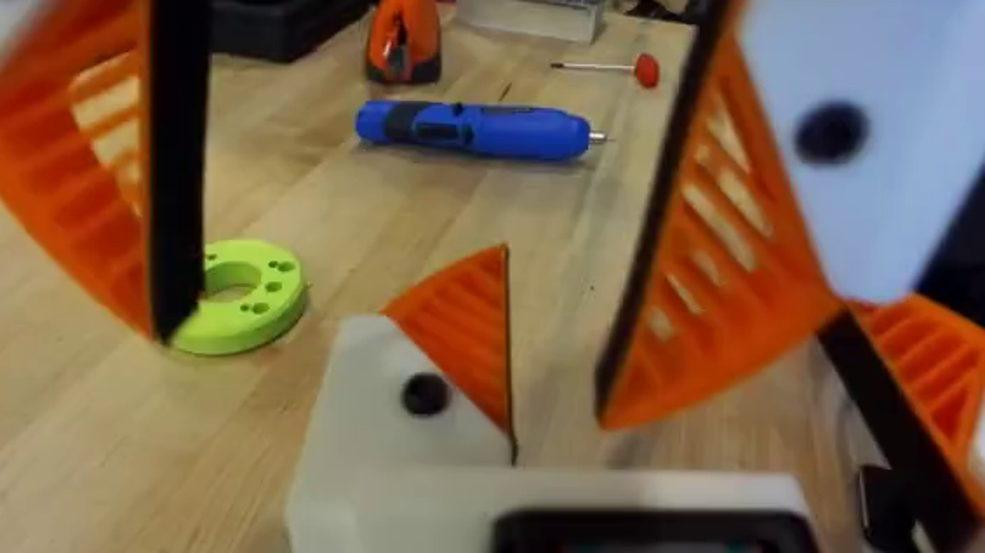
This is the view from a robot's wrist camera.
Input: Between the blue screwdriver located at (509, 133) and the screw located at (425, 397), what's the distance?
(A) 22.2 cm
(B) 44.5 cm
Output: B
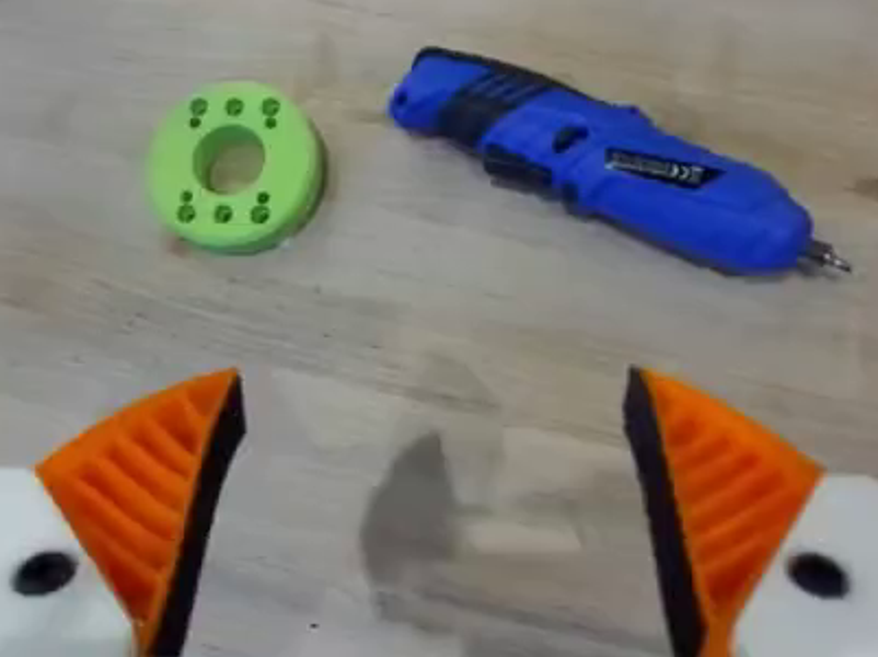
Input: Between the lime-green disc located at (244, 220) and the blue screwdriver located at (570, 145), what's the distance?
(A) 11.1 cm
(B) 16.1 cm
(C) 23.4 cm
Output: B
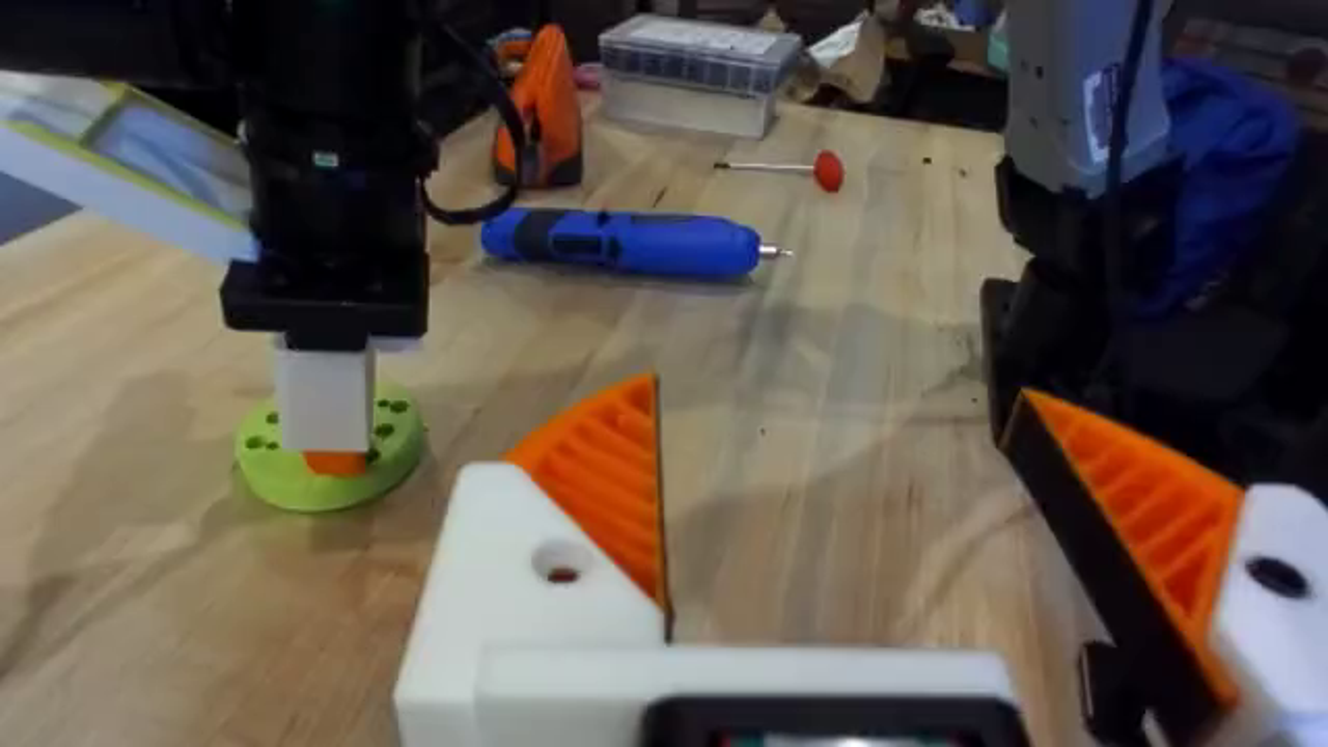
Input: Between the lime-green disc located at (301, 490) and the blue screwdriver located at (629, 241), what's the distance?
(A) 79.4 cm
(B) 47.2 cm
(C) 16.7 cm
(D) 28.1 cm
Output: D
